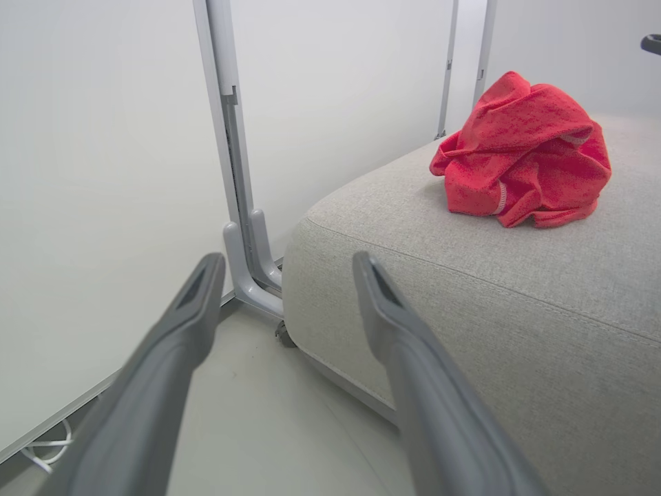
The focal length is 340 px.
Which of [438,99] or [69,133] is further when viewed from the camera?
[438,99]

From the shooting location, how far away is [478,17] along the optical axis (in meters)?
1.33

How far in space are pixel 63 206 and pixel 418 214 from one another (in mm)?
485

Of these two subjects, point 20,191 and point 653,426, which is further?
point 20,191

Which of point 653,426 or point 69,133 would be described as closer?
point 653,426

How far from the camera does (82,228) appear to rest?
1.517 ft

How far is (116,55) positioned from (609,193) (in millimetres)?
676

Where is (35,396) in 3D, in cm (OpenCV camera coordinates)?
(-44.7, 22.8, 46.4)

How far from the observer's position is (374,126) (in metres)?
1.09

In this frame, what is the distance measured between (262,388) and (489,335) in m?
0.45

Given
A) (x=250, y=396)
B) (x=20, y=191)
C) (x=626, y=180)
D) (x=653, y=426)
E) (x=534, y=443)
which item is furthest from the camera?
(x=250, y=396)

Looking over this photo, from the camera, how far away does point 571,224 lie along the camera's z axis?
1.245 ft

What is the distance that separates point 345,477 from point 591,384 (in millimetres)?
365

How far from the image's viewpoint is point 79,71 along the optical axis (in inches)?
15.88

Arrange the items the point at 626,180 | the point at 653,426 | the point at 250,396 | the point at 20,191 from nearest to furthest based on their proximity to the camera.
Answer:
the point at 653,426 → the point at 20,191 → the point at 626,180 → the point at 250,396

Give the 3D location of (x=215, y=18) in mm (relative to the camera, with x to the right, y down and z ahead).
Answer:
(-199, -400, 550)

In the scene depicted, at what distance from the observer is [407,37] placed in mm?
1108

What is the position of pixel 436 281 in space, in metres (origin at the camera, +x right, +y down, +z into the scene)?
(0.112, 0.035, 0.373)

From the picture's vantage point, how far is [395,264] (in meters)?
0.40

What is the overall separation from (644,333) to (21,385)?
2.408 ft

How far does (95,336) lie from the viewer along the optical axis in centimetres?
52.1

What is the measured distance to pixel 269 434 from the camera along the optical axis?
0.56 meters

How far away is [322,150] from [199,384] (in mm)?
636
